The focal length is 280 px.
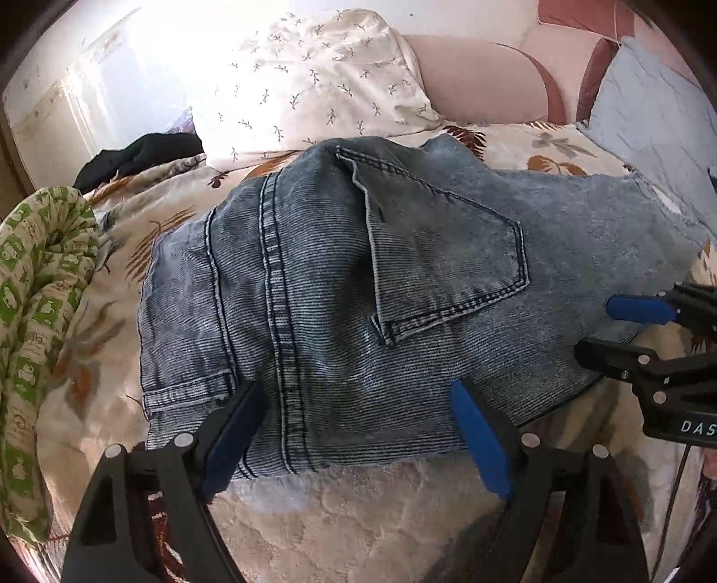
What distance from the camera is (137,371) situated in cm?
14.9

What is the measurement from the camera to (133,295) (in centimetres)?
20.1

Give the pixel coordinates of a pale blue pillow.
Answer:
(650, 125)

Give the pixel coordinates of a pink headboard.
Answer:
(483, 76)

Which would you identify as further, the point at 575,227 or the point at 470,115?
the point at 470,115

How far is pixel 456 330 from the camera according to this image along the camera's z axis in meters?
0.12

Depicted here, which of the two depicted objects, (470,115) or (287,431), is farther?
(470,115)

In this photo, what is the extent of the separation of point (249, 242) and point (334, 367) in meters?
0.07

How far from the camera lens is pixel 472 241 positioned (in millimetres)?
153

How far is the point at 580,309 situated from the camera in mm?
125

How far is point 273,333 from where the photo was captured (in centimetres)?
11.3

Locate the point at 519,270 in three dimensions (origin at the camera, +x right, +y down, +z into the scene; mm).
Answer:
(100, -23, 143)

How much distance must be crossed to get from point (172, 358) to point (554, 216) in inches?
11.86

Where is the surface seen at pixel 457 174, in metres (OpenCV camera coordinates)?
(0.085, -0.109, 0.194)

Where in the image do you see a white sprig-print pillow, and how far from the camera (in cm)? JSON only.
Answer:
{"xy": [313, 80], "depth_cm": 28.5}

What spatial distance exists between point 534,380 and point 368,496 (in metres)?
0.09

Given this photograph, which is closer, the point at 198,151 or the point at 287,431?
the point at 287,431

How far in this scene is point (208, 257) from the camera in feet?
0.41

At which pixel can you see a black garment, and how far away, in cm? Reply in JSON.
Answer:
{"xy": [140, 156], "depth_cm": 33.0}

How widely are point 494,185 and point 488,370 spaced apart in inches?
6.15

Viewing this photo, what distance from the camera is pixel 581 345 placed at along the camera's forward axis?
0.11 metres

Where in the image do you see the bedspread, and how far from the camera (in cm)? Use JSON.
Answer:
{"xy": [358, 515], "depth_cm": 9.1}

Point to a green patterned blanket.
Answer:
[40, 314]
